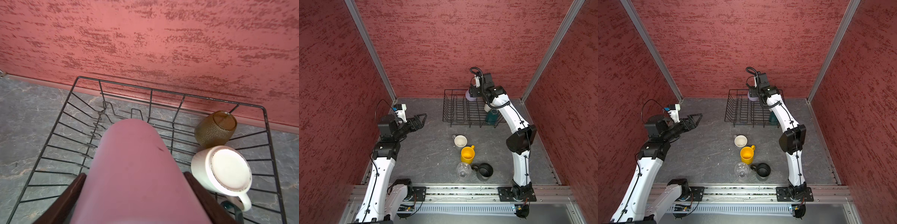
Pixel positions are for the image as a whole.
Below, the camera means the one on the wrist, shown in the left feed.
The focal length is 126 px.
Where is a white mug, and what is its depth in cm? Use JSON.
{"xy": [226, 170], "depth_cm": 23.5}
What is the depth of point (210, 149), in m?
0.256
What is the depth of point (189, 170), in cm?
33.3
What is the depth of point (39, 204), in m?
0.331
